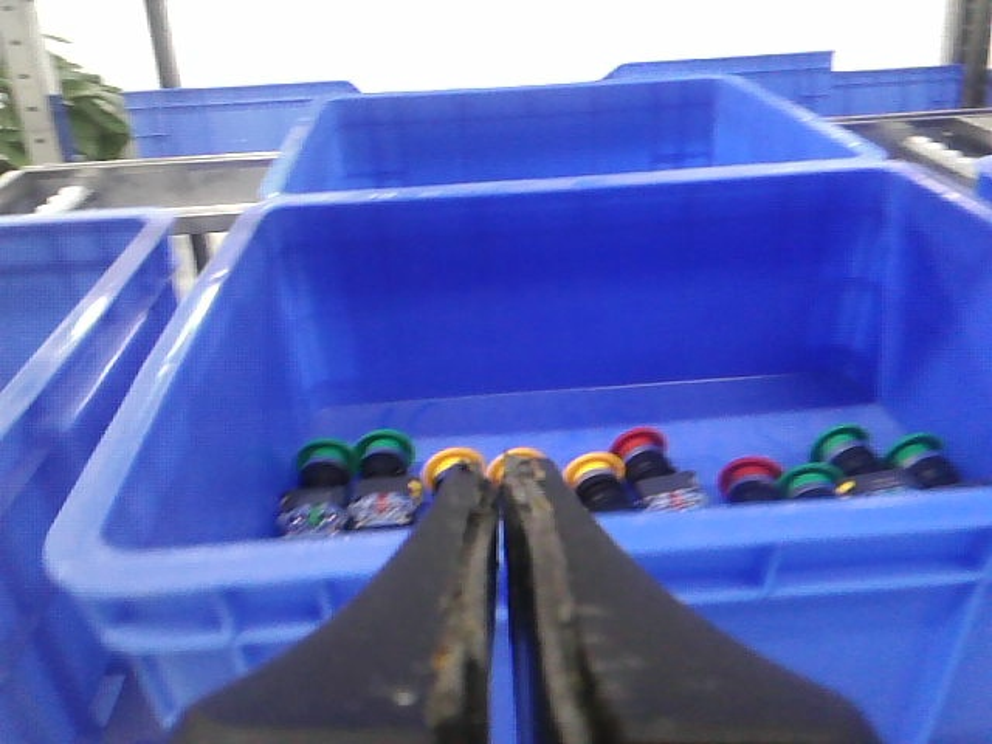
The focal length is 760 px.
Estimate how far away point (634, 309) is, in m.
0.534
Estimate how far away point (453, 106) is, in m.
0.753
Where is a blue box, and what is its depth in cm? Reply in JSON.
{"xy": [391, 140], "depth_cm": 76.1}
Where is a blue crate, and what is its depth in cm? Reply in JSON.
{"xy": [87, 301], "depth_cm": 37.2}
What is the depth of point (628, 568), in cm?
8.3
